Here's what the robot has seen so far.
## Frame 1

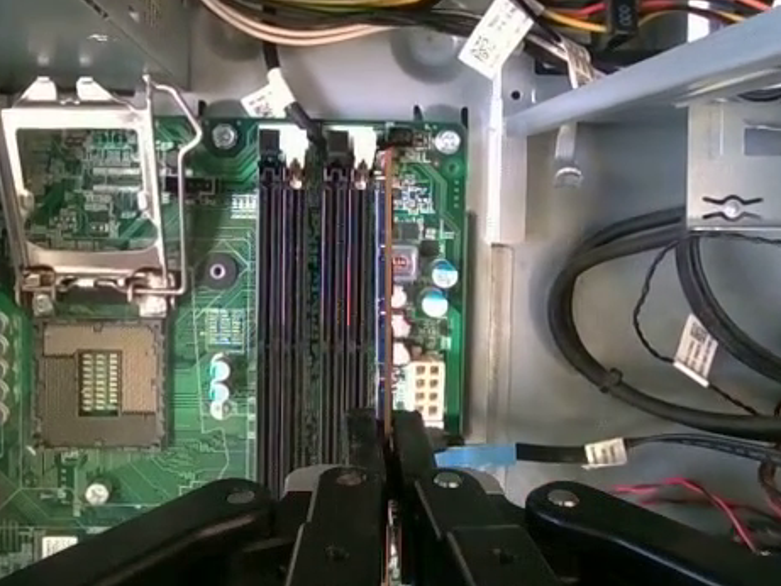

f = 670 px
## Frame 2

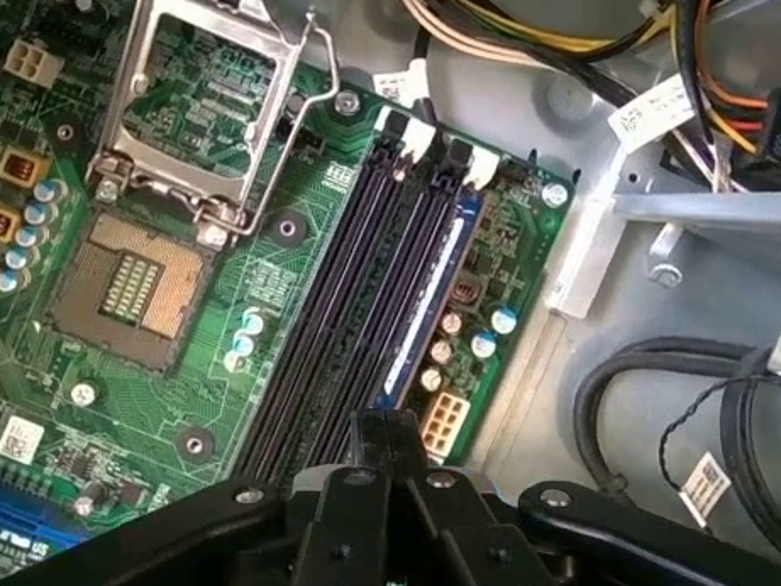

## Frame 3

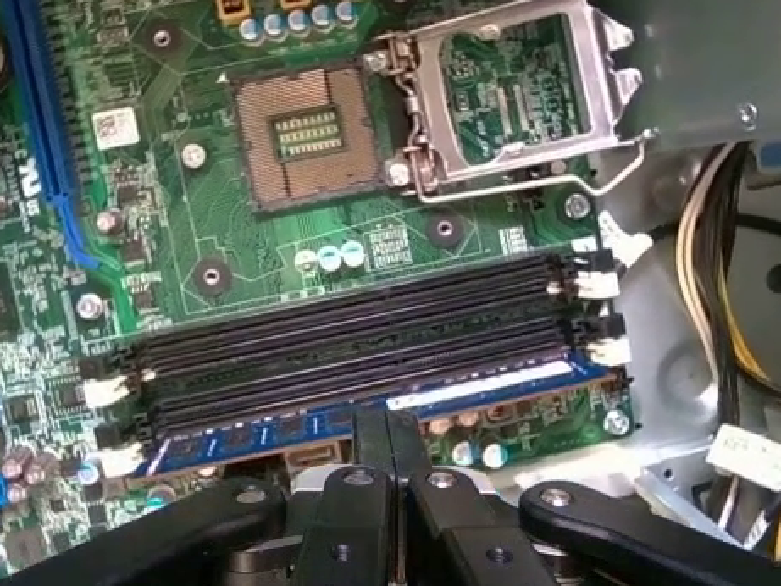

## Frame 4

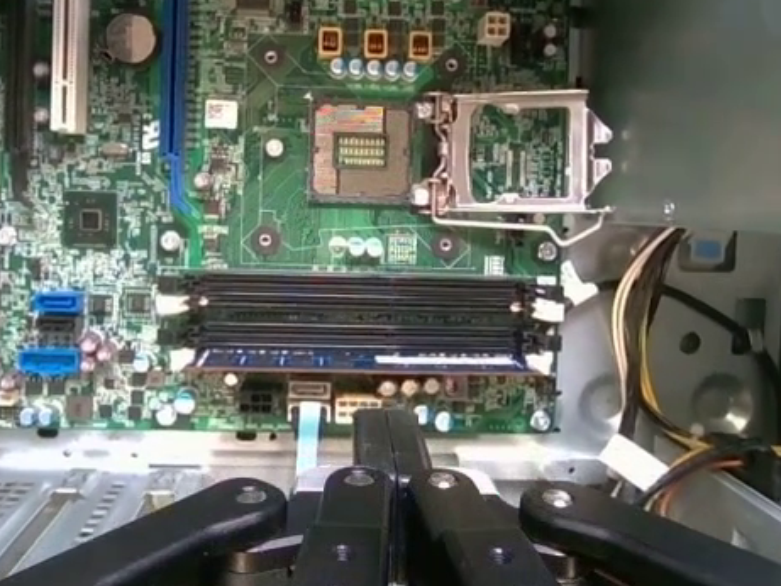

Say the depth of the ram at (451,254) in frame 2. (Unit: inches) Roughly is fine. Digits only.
8
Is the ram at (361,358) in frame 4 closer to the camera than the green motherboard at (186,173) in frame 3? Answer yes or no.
No
